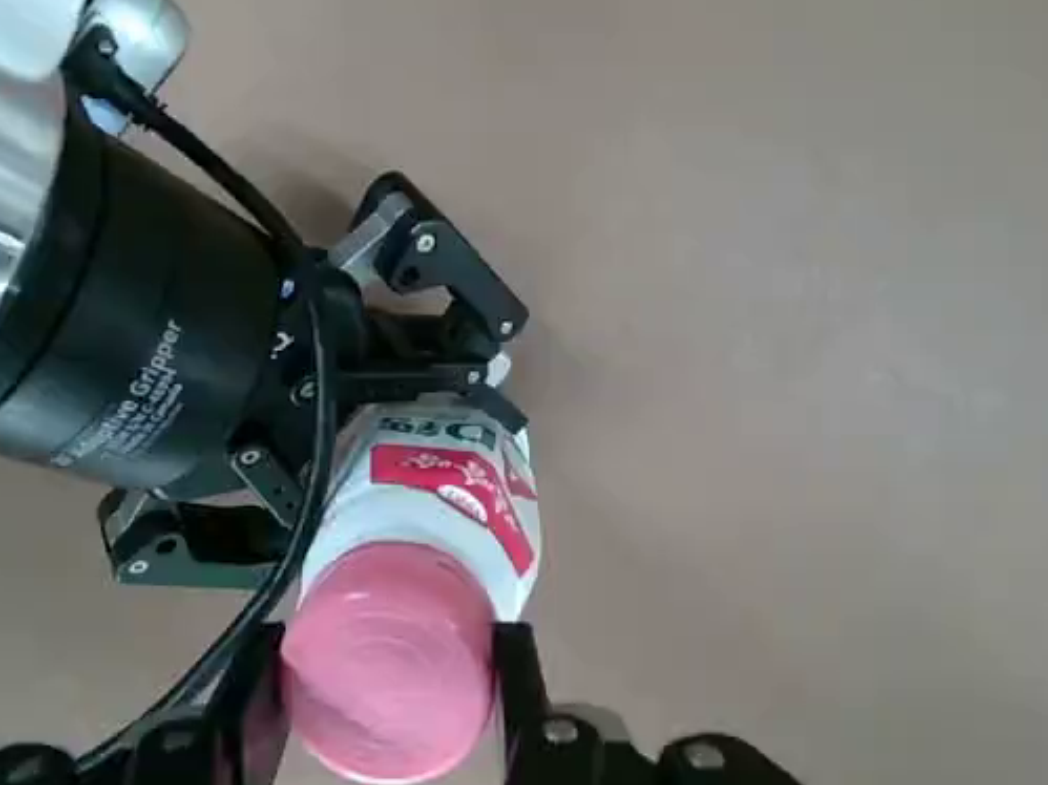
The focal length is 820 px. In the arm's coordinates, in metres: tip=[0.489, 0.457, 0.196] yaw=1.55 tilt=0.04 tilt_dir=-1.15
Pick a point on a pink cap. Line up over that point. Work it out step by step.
Pink cap: pixel (387, 649)
Going straight down, the gripper lands at: (395, 655)
Offset right in the image ≈ 0.000 m
Offset up in the image ≈ 0.009 m
Image right, in the arm's axes = (cos(yaw), sin(yaw)) = (cos(1.55), sin(1.55)) = (0.021, 1.000)
Image up, in the arm's axes = (-sin(yaw), cos(yaw)) = (-1.000, 0.021)
Move = offset right * image right + offset up * image up = 0.000 * (0.021, 1.000) + 0.009 * (-1.000, 0.021) = (-0.009, 0.000) m
New position = tip + move = (0.489, 0.457) + (-0.009, 0.000) = (0.480, 0.457) m
Length of the move = sqrt((-0.009)^2 + 0.000^2) = 0.009 m
Lined up before the move (within 0.02 m)? 0.009 < 0.02, so yes
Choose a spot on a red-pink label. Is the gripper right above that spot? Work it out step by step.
Red-pink label: pixel (463, 477)
Going straight down, the gripper lands at: (395, 655)
Offset right in the image ≈ 0.013 m
Offset up in the image ≈ 0.023 m
Image right, in the arm's axes = (cos(yaw), sin(yaw)) = (cos(1.55), sin(1.55)) = (0.021, 1.000)
Image up, in the arm's axes = (-sin(yaw), cos(yaw)) = (-1.000, 0.021)
Move = offset right * image right + offset up * image up = 0.013 * (0.021, 1.000) + 0.023 * (-1.000, 0.021) = (-0.023, 0.013) m
New position = tip + move = (0.489, 0.457) + (-0.023, 0.013) = (0.466, 0.470) m
Length of the move = sqrt((-0.023)^2 + 0.013^2) = 0.026 m
Lined up (within 0.02 m)? 0.026 >= 0.02, so no
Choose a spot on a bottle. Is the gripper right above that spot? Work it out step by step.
Bottle: pixel (425, 555)
Going straight down, the gripper lands at: (395, 655)
Offset right in the image ≈ 0.006 m
Offset up in the image ≈ 0.021 m
Image right, in the arm's axes = (cos(yaw), sin(yaw)) = (cos(1.55), sin(1.55)) = (0.021, 1.000)
Image up, in the arm's axes = (-sin(yaw), cos(yaw)) = (-1.000, 0.021)
Move = offset right * image right + offset up * image up = 0.006 * (0.021, 1.000) + 0.021 * (-1.000, 0.021) = (-0.021, 0.006) m
New position = tip + move = (0.489, 0.457) + (-0.021, 0.006) = (0.468, 0.463) m
Length of the move = sqrt((-0.021)^2 + 0.006^2) = 0.022 m
Lined up (within 0.02 m)? 0.022 >= 0.02, so no
